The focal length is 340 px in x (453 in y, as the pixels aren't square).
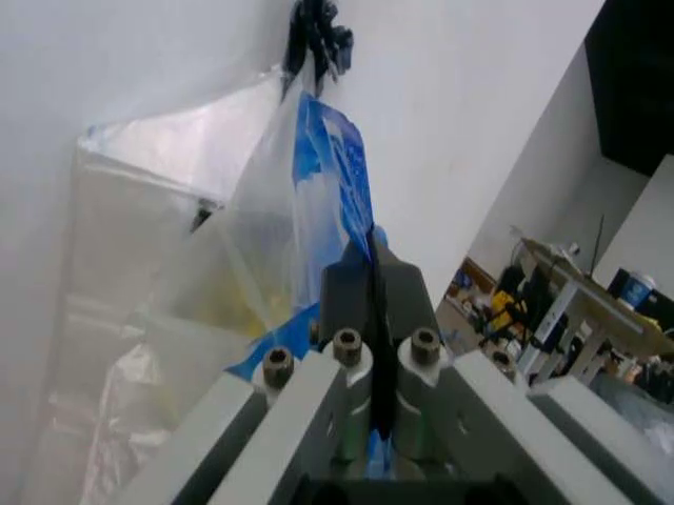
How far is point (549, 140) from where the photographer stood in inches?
178.40

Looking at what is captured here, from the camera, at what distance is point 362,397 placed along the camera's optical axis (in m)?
0.086

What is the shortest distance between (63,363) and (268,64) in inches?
9.85

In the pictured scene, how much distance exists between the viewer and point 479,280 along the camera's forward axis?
185.35 inches

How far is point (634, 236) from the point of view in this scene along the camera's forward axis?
4.456 meters

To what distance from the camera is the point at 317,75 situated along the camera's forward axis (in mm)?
306

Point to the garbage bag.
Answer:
[316,200]

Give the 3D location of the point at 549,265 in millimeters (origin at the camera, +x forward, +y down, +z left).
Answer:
(1627, 40, -1013)

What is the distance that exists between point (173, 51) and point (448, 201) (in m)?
0.448

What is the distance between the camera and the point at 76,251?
258 millimetres

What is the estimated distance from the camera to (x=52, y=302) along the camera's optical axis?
274 mm

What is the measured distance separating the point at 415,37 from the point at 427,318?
1.200 ft

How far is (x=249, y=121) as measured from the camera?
27.8cm

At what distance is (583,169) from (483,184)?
5.976 m

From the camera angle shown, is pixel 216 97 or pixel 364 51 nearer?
pixel 216 97

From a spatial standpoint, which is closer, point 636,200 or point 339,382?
point 339,382

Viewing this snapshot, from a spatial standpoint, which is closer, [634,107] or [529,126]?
[529,126]

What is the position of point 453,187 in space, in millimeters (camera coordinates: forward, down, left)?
(568, -84, -193)
